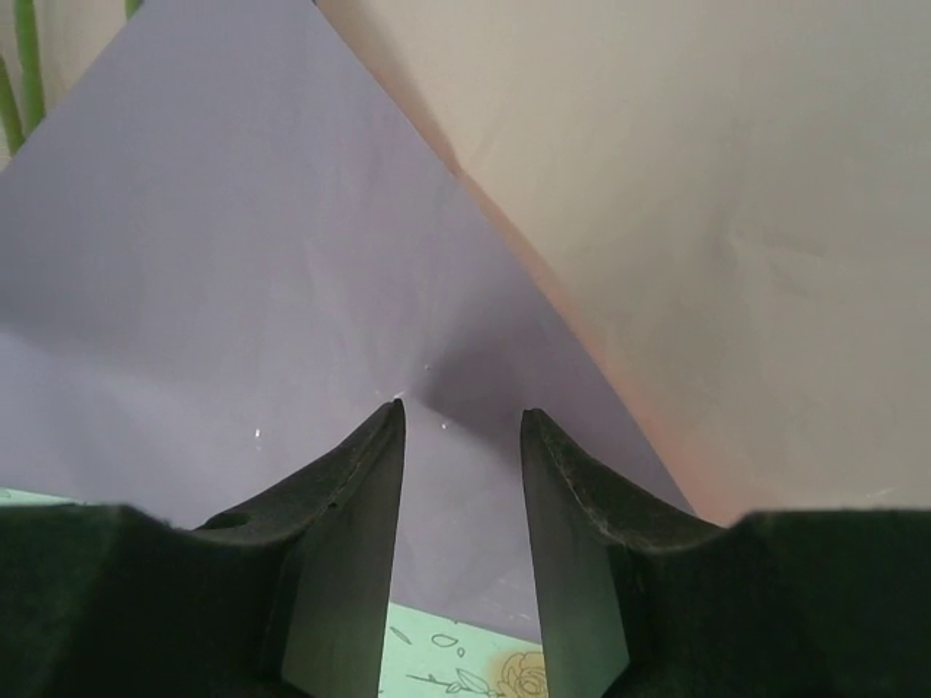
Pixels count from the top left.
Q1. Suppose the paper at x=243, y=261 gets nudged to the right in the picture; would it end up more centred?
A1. yes

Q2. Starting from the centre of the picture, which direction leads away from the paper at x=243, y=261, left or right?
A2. right

